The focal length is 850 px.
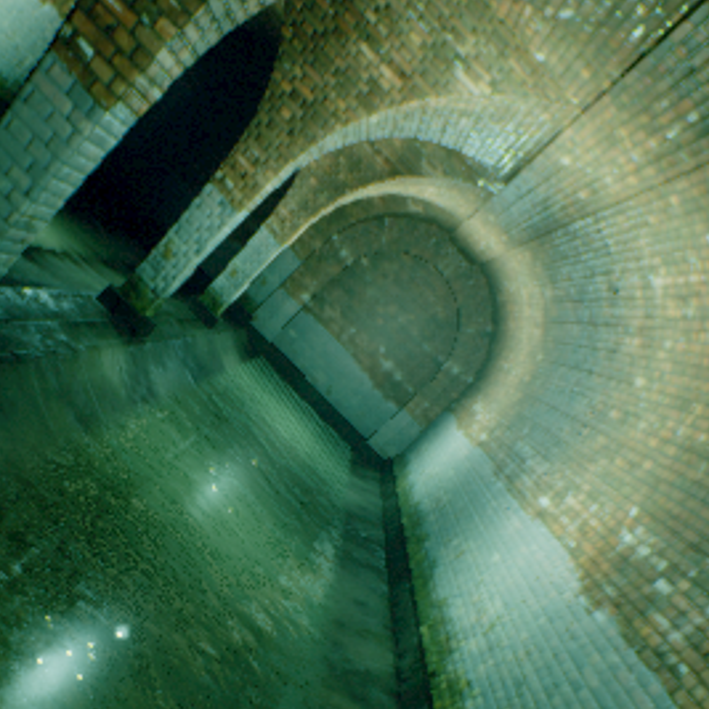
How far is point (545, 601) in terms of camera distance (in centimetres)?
723

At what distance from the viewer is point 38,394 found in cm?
646

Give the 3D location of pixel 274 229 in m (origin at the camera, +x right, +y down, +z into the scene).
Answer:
(-1.43, -1.94, 14.87)

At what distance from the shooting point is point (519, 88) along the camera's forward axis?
27.6ft

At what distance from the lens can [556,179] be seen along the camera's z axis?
31.6 ft

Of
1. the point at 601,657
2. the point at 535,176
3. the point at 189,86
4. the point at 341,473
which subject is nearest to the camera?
the point at 601,657

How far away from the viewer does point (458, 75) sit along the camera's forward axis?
8778 mm

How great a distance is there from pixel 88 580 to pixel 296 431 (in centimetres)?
1174

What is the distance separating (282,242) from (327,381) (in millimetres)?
5847

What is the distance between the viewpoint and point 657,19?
5.89 m

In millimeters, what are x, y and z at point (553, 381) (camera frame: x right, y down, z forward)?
(2642, 499, 12564)

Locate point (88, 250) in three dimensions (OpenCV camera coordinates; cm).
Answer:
(-455, -169, 1456)

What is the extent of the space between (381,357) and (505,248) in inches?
231

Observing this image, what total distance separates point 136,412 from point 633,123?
502 cm

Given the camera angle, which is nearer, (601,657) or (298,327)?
(601,657)

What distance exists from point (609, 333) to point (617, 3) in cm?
496

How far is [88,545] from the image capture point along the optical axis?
587 centimetres

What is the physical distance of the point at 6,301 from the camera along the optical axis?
23.5 ft

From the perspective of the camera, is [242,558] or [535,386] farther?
[535,386]

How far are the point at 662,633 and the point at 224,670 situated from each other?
9.80 feet

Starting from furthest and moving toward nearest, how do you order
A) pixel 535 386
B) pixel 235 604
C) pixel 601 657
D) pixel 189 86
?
1. pixel 189 86
2. pixel 535 386
3. pixel 235 604
4. pixel 601 657

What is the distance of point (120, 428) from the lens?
796 centimetres

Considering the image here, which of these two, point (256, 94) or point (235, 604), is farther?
point (256, 94)
